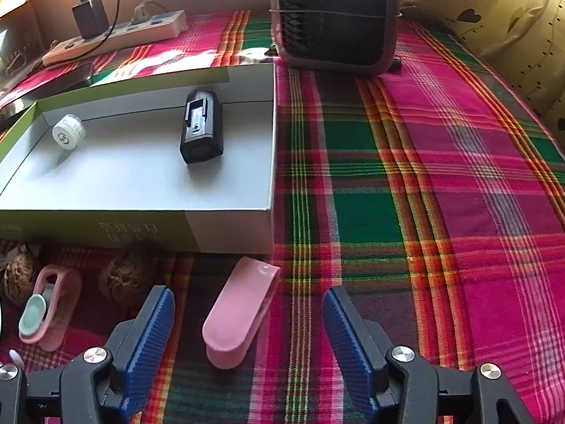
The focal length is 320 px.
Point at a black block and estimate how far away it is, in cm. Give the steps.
Pixel: (201, 127)
Edges: (182, 127), (222, 125)
Span in pixels = sqrt((222 - 182)^2 + (127 - 125)^2) = 40 px
Real span: about 2.7 cm
Distance from the camera = focal length * real span / span in pixels = 320 * 2.7 / 40 = 21.6 cm
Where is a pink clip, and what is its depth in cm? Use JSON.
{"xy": [240, 311], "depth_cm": 12.1}
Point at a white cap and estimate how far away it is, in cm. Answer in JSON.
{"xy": [68, 132], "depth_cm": 22.8}
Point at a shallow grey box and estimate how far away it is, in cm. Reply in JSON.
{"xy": [227, 232], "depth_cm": 14.7}
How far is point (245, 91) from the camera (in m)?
0.243
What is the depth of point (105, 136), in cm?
24.9
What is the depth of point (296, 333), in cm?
13.4
